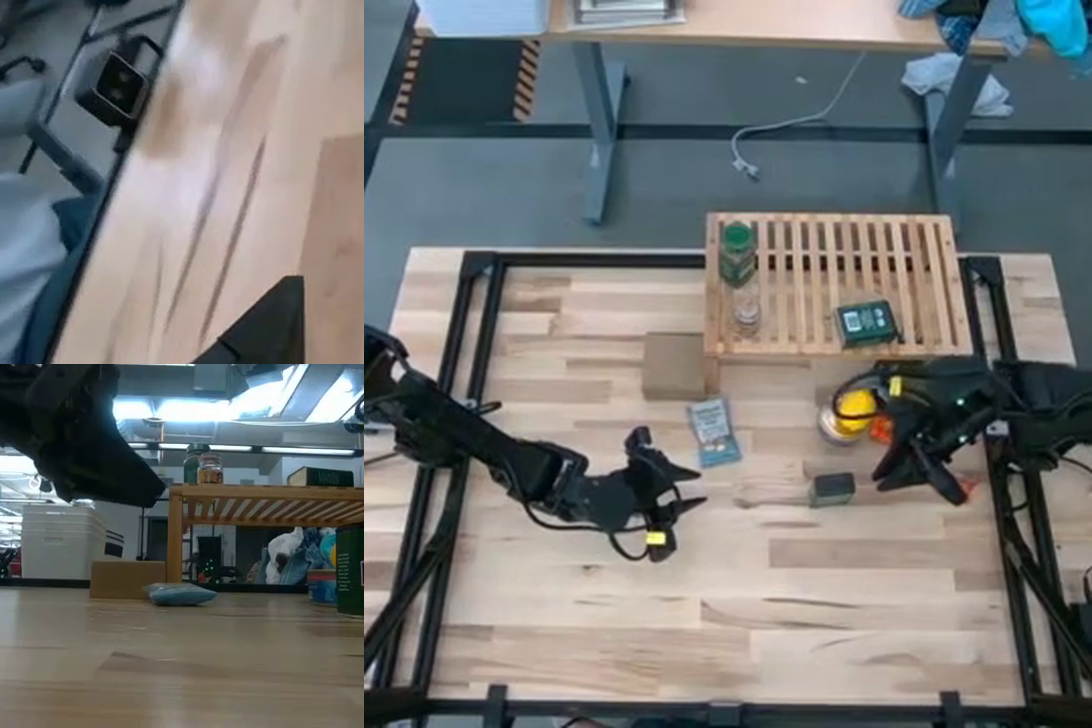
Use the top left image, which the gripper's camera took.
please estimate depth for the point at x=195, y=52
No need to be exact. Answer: 47 cm
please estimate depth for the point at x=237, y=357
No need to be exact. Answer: 7 cm
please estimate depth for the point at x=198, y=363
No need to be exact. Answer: 7 cm
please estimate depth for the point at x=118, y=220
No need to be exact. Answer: 41 cm
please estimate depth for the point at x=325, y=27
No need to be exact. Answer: 37 cm
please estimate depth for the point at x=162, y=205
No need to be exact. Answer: 39 cm
